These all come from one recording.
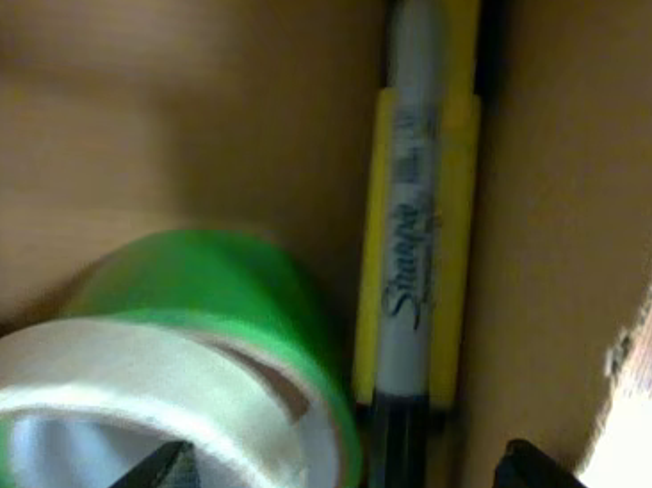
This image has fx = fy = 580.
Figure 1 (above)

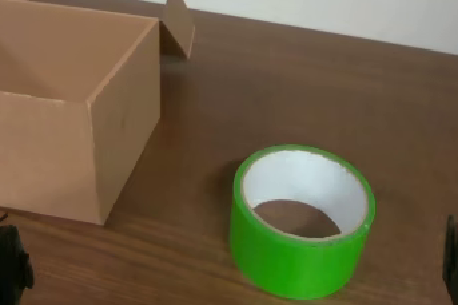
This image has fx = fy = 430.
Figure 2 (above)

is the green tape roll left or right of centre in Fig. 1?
left

